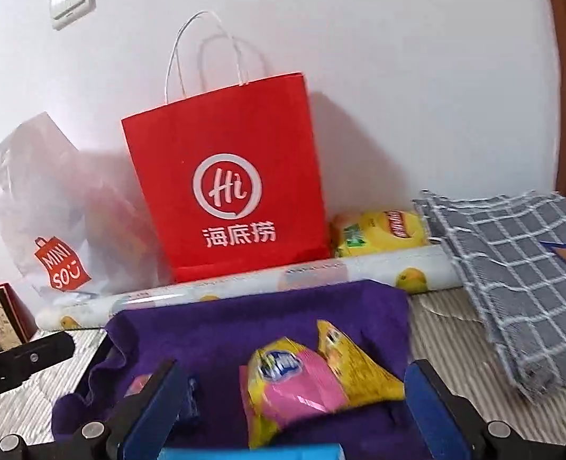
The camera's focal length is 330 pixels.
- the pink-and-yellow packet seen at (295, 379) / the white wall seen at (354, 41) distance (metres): 0.43
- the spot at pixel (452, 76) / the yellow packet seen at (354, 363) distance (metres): 0.43
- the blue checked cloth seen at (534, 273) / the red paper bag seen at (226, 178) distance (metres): 0.39
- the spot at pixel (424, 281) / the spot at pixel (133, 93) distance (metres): 0.49
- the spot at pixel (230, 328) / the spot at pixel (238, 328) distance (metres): 0.01
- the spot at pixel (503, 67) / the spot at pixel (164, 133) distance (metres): 0.51
